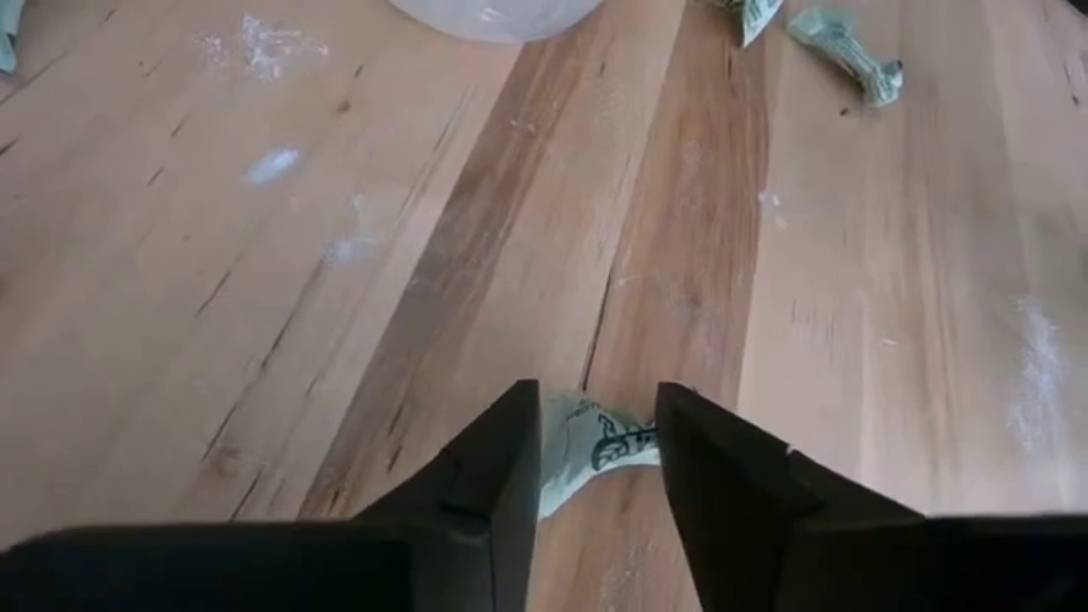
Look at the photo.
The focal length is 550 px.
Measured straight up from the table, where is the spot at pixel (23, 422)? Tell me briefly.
It's 0.0cm up.
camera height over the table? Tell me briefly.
The camera is at 11.2cm.
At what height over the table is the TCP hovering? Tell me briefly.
The tips are 1.6cm up.
